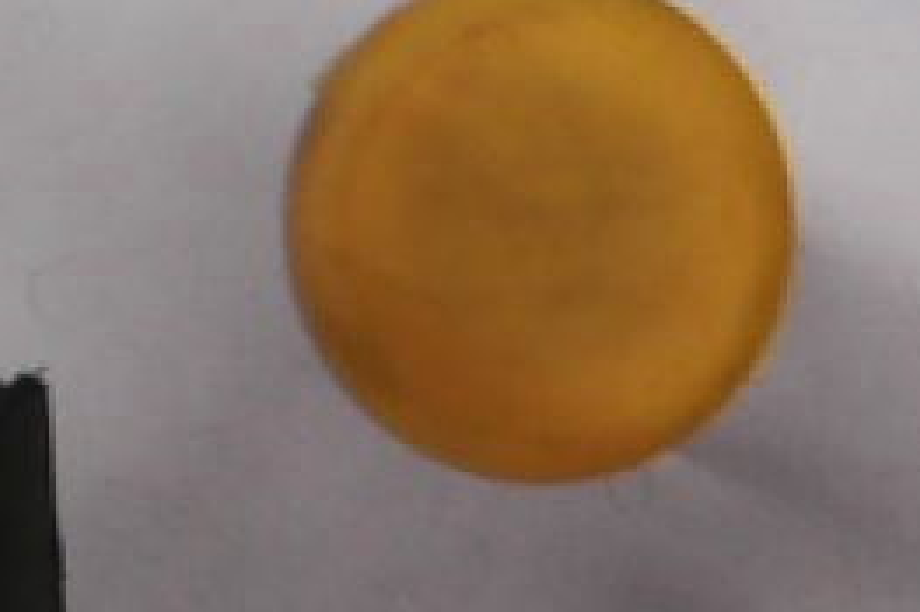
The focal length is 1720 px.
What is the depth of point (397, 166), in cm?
12.6
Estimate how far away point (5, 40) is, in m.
0.19
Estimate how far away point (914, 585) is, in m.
0.20
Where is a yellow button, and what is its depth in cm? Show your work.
Pixel: (540, 190)
Endpoints: (288, 222), (792, 222)
Apparent size = 792 - 288 = 504 px
True size ≈ 3.8 cm
Depth = focal length × true size / apparent size = 1720 × 3.8 / 504 = 13.0 cm
